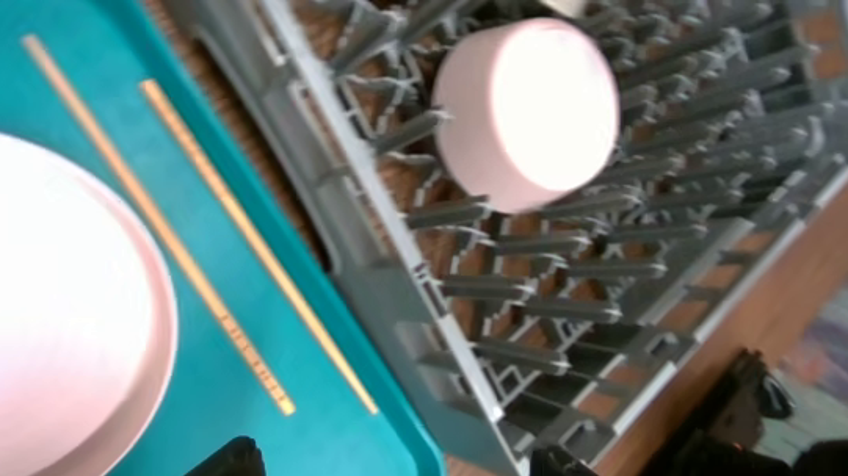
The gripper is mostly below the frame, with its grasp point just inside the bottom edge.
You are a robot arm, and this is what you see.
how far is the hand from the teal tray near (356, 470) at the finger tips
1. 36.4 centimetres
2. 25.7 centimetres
2. 25.7 centimetres
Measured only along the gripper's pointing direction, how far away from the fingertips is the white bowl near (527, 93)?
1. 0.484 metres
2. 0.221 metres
2. 0.221 metres
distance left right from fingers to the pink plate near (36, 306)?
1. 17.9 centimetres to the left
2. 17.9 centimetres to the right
1. 17.9 centimetres to the left
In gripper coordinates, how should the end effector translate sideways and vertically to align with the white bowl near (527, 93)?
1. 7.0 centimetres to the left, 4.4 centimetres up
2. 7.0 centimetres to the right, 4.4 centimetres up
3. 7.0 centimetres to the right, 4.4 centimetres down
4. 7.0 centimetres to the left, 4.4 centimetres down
2. 7.0 centimetres to the right, 4.4 centimetres up
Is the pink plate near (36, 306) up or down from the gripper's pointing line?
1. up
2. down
2. down
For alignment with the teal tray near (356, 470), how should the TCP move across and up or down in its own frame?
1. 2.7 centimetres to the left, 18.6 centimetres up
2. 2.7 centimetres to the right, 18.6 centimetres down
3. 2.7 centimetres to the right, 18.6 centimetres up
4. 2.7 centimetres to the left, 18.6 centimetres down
4. 2.7 centimetres to the left, 18.6 centimetres down
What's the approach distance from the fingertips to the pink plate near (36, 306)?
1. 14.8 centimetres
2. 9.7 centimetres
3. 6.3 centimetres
1. 14.8 centimetres
